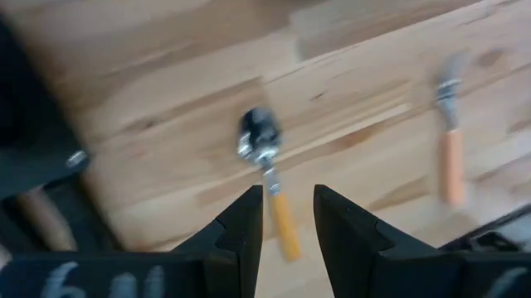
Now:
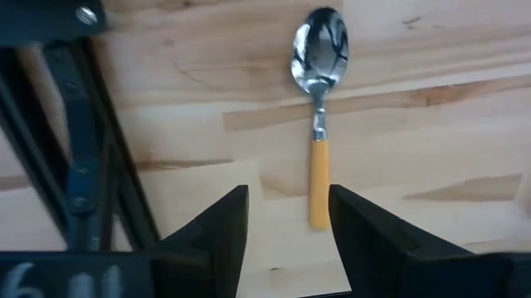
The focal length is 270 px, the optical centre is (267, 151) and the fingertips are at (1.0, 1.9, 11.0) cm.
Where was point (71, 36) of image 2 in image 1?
[67, 174]
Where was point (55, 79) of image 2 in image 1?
[58, 208]
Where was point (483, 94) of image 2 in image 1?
[383, 130]
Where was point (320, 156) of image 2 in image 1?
[280, 204]
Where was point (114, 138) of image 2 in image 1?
[109, 237]
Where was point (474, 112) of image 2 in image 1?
[380, 144]
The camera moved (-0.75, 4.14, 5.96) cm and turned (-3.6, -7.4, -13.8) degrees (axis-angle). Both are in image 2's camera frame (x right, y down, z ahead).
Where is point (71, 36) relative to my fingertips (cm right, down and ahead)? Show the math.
Same point in image 1: (67, 174)
Lens distortion: small
With the camera's turn undone = (67, 174) rotated by (3.6, 7.4, 13.8) degrees = (118, 115)
Shift in y = 115 - 36 = 79 px
Pixels from centre = 115 - 151 = -36 px
Depth = (focal length * move down - pixels from centre * move ahead) / shift = (270 * 4.14 - (-36) * 5.96) / 79 = (1117.8 - (-214.56)) / 79 = 1332.36 / 79 = 16.9 cm
Right of the camera: about -12.4 cm
Down from the camera: about -7.3 cm
From the fingertips = (right, down, depth) - fingertips = (-12.4, -7.3, 16.9) - (1.0, 1.9, 11.0) = (-13.4, -9.2, 5.9) cm
Between the fingers? no
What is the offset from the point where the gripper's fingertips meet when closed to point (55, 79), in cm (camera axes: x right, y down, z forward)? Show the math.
Same point in image 1: (58, 208)
Lens distortion: small
With the camera's turn undone = (58, 208) rotated by (3.6, 7.4, 13.8) degrees = (105, 144)
Shift in y = 144 - 79 = 65 px
Pixels from centre = 144 - 151 = -7 px
Depth = (focal length * move down - pixels from centre * move ahead) / shift = (270 * 4.14 - (-7) * 5.96) / 65 = (1117.8 - (-41.72)) / 65 = 1159.52 / 65 = 17.8 cm
Right of the camera: about -14.2 cm
Down from the camera: about -4.8 cm
From the fingertips = (right, down, depth) - fingertips = (-14.2, -4.8, 17.8) - (1.0, 1.9, 11.0) = (-15.2, -6.7, 6.8) cm
Between the fingers? no
